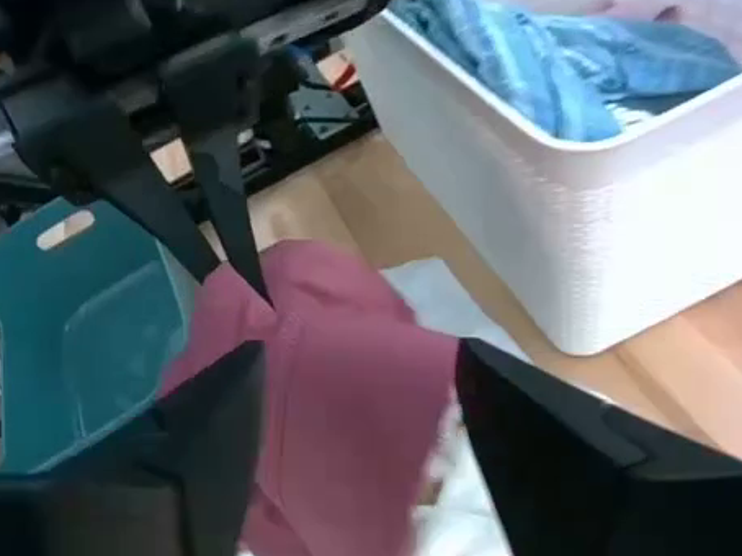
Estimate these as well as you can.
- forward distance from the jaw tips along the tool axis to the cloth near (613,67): 31 centimeters
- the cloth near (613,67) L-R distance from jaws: 19 centimeters to the right
